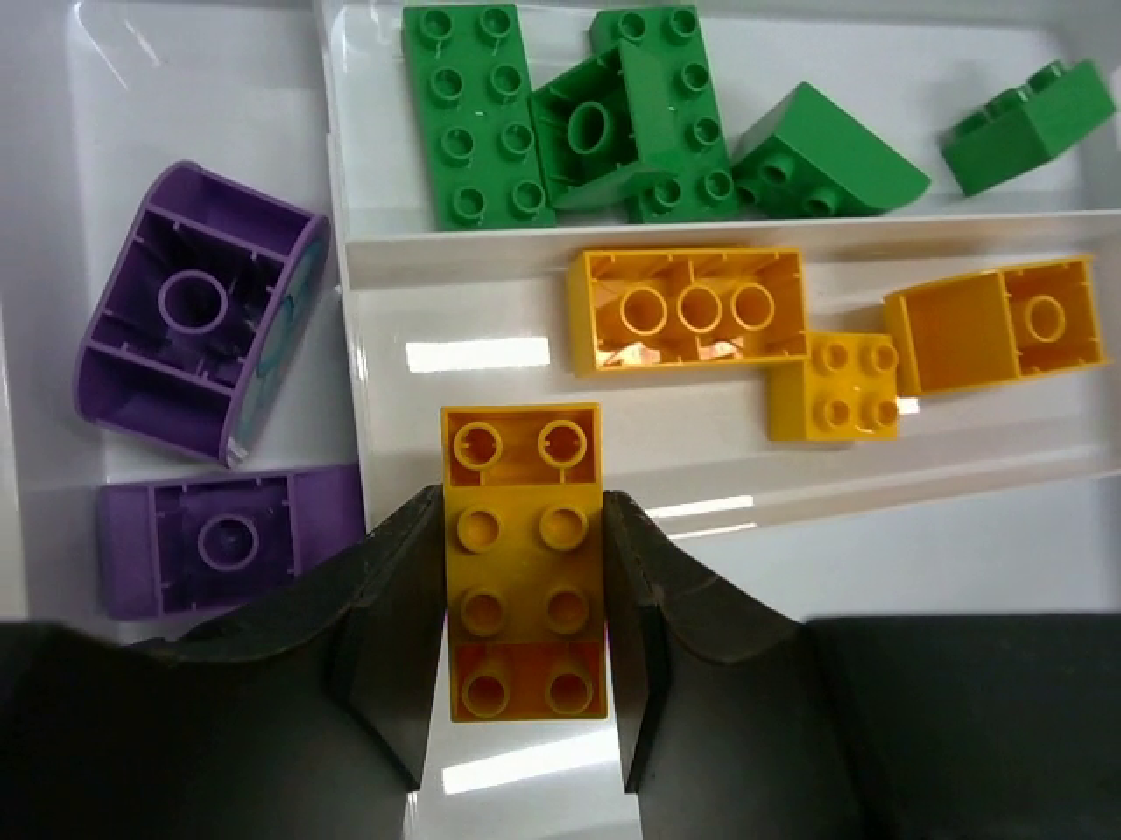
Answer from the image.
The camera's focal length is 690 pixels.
<question>How wide is the yellow brick at (834, 398), for grasping purposes, in cm?</question>
<answer>approximately 3.6 cm</answer>
<question>please estimate depth for the purple brick at (204, 307)
Give it in cm.</question>
<answer>approximately 14.8 cm</answer>
